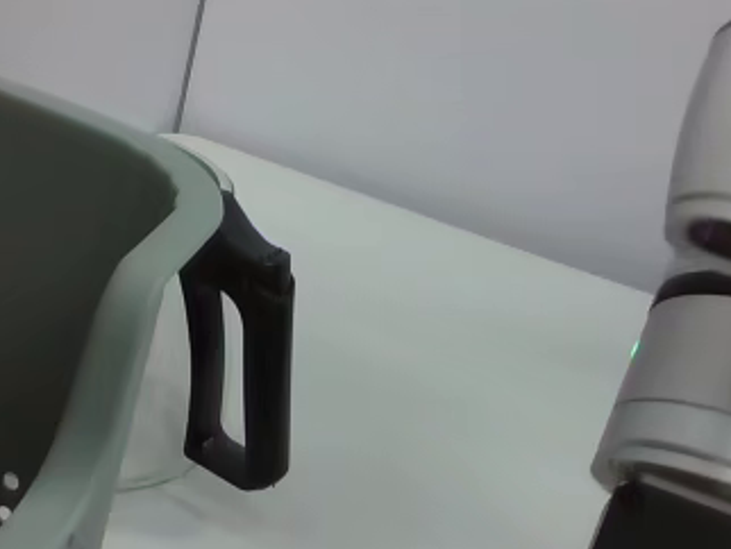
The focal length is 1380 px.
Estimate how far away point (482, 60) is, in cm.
84.6
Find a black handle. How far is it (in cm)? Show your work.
Location: (239, 266)
Edges: (237, 203), (237, 486)
Size in pixels = 486 - 203 = 283 px
True size ≈ 10.6 cm
Distance = focal length · true size / size in pixels = 1380 · 10.6 / 283 = 51.7 cm
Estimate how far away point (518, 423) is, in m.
0.66
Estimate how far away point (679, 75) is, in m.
0.81
